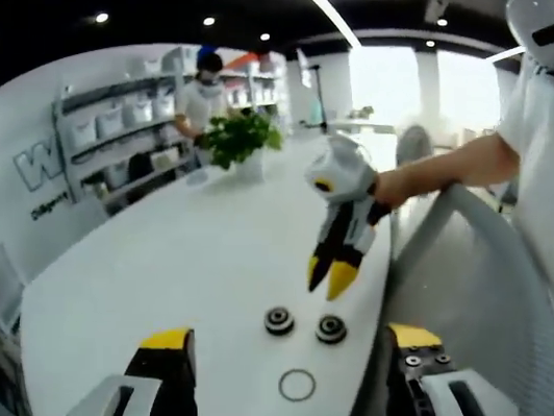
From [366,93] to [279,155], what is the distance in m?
4.07

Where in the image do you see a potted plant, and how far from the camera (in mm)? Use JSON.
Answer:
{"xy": [236, 138], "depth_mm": 858}

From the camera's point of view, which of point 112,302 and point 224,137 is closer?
point 112,302

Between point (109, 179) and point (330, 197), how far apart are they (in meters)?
2.34

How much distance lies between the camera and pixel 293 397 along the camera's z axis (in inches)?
7.29

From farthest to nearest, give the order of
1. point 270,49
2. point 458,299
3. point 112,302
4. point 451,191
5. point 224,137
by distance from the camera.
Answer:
1. point 270,49
2. point 224,137
3. point 112,302
4. point 451,191
5. point 458,299

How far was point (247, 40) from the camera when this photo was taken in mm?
3506

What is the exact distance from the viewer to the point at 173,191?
1.05 m

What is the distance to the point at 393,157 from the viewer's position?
99.8cm

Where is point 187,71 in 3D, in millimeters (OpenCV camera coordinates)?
(-1071, -1661, 2147)

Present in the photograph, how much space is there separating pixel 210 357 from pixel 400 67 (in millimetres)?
5351

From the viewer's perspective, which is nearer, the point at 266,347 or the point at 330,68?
the point at 266,347

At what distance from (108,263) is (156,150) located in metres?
2.38

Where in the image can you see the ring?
(297, 386)

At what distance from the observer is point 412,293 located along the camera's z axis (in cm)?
27.0

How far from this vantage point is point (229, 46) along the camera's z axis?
10.709 ft

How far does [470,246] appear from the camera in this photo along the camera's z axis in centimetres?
18.7

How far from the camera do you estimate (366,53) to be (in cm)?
377.9

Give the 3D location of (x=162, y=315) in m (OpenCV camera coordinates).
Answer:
(-0.209, 0.189, 0.328)
